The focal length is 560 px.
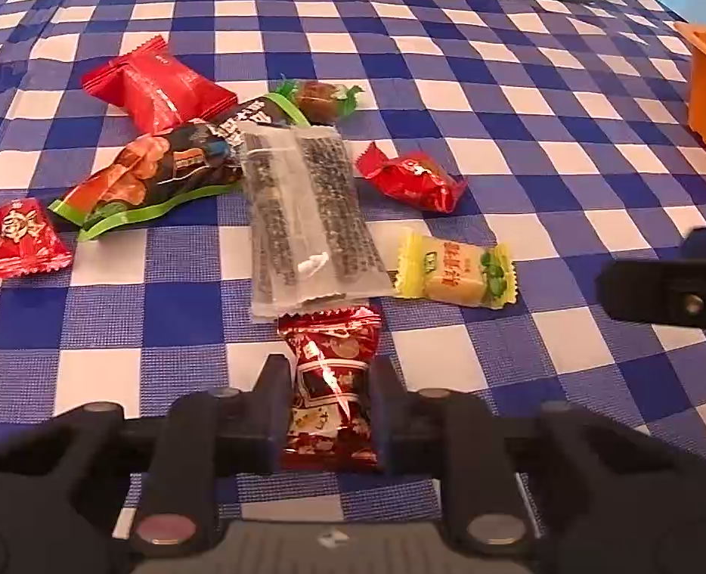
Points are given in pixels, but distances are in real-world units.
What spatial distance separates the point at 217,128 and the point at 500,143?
5.68 inches

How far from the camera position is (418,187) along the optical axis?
8.89 inches

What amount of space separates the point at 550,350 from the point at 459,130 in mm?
134

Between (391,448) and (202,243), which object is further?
(202,243)

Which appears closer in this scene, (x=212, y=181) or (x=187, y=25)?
(x=212, y=181)

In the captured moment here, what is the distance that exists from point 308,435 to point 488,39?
1.036 feet

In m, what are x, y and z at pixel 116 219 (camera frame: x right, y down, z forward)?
(-0.084, -0.023, 0.188)

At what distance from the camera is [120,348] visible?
0.174 meters

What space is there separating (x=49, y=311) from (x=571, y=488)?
0.564ft

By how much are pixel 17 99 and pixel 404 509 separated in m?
0.268

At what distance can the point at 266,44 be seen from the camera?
0.310 meters

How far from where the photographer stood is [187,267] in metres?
0.200

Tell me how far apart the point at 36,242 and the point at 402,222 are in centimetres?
14.4

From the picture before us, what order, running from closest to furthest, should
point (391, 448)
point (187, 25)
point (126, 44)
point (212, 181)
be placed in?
point (391, 448), point (212, 181), point (126, 44), point (187, 25)

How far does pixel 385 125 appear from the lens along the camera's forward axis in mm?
274

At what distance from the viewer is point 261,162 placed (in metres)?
0.201

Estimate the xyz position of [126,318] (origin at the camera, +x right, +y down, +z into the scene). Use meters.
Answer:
(-0.077, 0.012, 0.182)

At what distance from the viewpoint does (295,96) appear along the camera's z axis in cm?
26.0

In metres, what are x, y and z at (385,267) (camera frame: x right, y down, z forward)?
(0.012, -0.007, 0.213)

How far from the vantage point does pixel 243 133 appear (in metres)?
0.209

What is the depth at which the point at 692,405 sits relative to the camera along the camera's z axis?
0.188 meters

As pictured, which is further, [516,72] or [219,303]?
[516,72]

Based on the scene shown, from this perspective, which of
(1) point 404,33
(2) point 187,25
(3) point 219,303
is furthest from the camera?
(1) point 404,33
